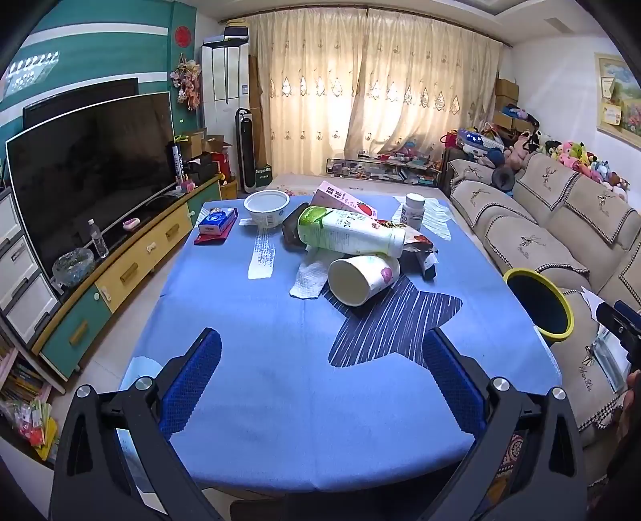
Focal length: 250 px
From the viewpoint of someone facing the lens, which side is the small white pill bottle near [413, 211] on when compared to the tissue pack near [218, 223], left or right? Format: JSON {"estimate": "left"}
If we keep only the pixel columns to the left of the tissue pack near [218, 223]'s center, is the small white pill bottle near [413, 211]'s center kept? Format: JSON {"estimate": "no"}
